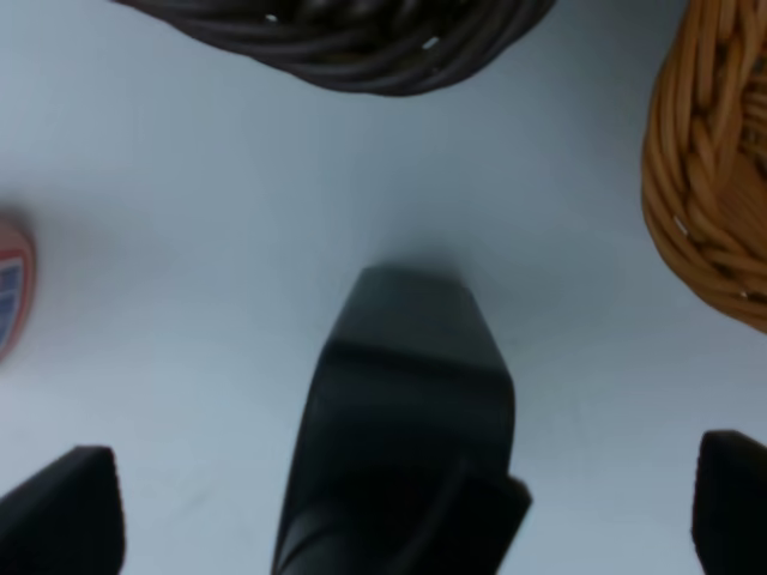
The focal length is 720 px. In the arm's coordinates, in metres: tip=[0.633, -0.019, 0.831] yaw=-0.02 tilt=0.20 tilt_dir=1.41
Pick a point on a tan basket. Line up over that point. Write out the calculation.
Tan basket: at (704, 162)
Spot straight below the gripper: (406, 457)
Gap right in the picture ≈ 0.065 m
Gap up in the picture ≈ 0.050 m
Picture right, in the arm's axes = (cos(yaw), sin(yaw)) = (cos(-0.02), sin(-0.02)) = (1.000, -0.020)
Picture up, in the arm's axes = (-sin(yaw), cos(yaw)) = (0.020, 1.000)
Move = gap right · picture right + gap up · picture up = 0.065 · (1.000, -0.020) + 0.050 · (0.020, 1.000) = (0.066, 0.049) m
Target = tip + move = (0.633, -0.019) + (0.066, 0.049) = (0.699, 0.030) m
Length of the move = √(0.066² + 0.049²) = 0.082 m
Lined up already (within 0.02 m)? 0.082 ≥ 0.02, so no
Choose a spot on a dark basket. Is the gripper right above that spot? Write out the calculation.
Dark basket: at (376, 47)
Spot straight below the gripper: (406, 457)
Gap right in the picture ≈ -0.004 m
Gap up in the picture ≈ 0.073 m
Picture right, in the arm's axes = (cos(yaw), sin(yaw)) = (cos(-0.02), sin(-0.02)) = (1.000, -0.020)
Picture up, in the arm's axes = (-sin(yaw), cos(yaw)) = (0.020, 1.000)
Move = gap right · picture right + gap up · picture up = -0.004 · (1.000, -0.020) + 0.073 · (0.020, 1.000) = (-0.003, 0.073) m
Target = tip + move = (0.633, -0.019) + (-0.003, 0.073) = (0.630, 0.054) m
Length of the move = √((-0.003)² + 0.073²) = 0.073 m
Lined up (within 0.02 m)? 0.073 ≥ 0.02, so no
